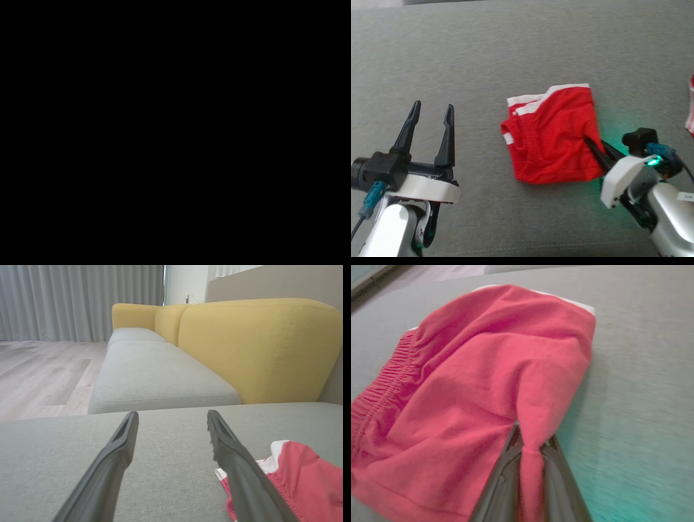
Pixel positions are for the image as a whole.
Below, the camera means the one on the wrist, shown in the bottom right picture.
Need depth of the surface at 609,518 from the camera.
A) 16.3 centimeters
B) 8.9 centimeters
B) 8.9 centimeters
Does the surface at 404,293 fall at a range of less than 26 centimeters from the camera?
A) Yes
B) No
B) No
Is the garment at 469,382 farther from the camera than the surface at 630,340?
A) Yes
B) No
B) No
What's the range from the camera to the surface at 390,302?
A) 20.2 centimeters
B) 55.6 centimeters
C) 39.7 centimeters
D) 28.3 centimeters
C) 39.7 centimeters
